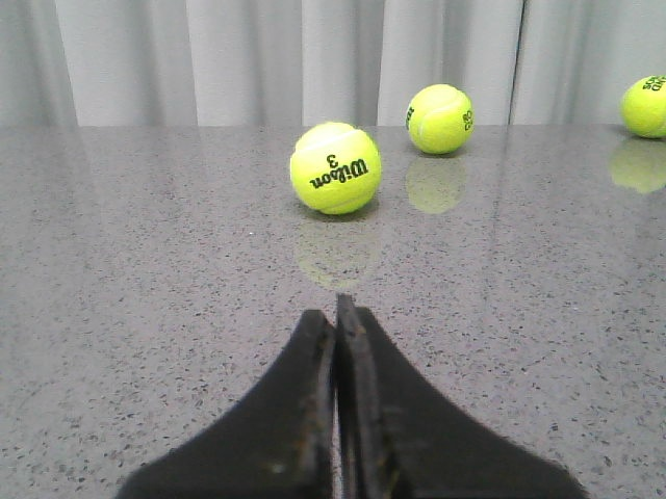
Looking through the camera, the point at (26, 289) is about 12.0 inches away.
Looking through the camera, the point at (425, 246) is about 13.3 inches away.
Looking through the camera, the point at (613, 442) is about 7.5 inches away.
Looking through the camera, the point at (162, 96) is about 25.7 inches away.
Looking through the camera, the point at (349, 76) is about 24.4 inches away.
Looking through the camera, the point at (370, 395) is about 3.2 inches away.
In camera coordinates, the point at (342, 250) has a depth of 13.3 inches.
